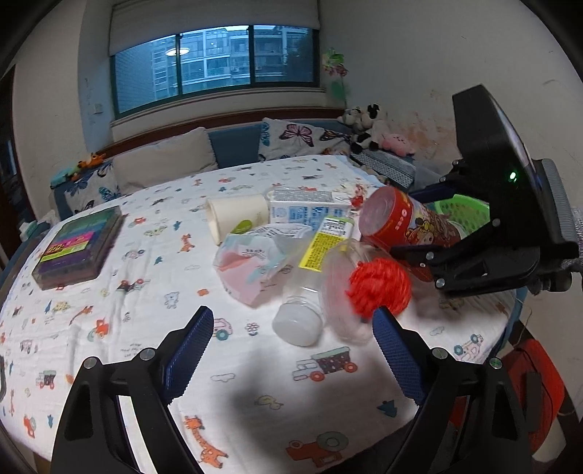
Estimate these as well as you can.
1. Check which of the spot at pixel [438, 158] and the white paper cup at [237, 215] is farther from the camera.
The spot at pixel [438, 158].
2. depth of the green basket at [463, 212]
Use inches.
Approx. 18.4 in.
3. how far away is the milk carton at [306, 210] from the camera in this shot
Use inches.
Approx. 11.5 in.
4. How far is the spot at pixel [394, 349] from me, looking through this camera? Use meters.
Approx. 0.087 m.
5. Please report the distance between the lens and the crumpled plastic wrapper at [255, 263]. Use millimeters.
Approx. 226 mm.
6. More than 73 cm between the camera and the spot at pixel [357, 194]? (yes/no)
No.
